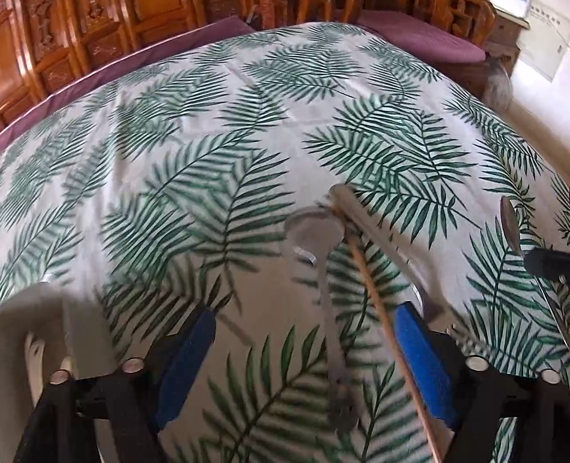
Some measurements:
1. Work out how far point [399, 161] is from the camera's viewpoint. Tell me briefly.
Estimated at 251 millimeters.
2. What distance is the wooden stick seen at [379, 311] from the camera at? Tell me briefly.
About 173 millimeters from the camera.
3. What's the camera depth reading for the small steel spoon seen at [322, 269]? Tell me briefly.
Roughly 194 millimeters from the viewpoint.
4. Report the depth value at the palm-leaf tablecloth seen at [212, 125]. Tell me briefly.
It's roughly 290 millimeters from the lens.
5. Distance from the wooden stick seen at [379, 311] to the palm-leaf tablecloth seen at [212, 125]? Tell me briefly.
Roughly 248 millimeters.
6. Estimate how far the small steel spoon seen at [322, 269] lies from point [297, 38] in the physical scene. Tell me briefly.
Close to 460 millimeters.
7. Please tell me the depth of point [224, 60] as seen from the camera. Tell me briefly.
396 millimeters, roughly.
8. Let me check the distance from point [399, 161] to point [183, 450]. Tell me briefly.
My estimate is 292 millimeters.
